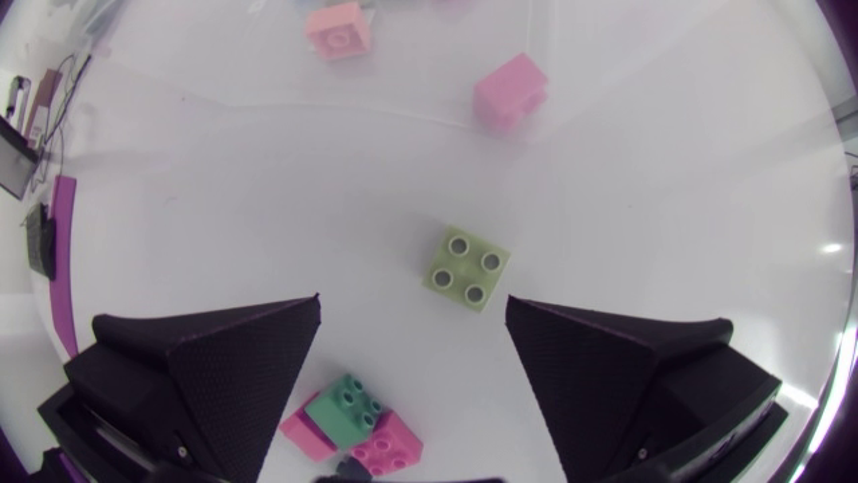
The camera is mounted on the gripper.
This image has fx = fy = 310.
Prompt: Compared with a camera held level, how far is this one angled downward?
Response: roughly 84 deg

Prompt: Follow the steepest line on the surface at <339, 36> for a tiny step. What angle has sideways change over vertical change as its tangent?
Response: roughly 2 deg

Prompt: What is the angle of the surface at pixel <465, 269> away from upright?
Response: roughly 85 deg

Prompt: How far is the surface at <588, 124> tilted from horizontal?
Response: roughly 0 deg

